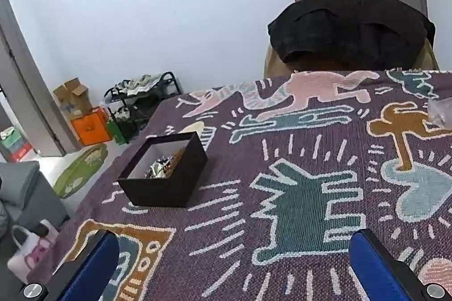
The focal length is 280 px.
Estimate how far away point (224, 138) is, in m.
0.522
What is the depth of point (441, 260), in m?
0.206
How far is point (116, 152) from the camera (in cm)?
232.0
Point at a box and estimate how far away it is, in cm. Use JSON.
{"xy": [172, 191], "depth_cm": 38.2}
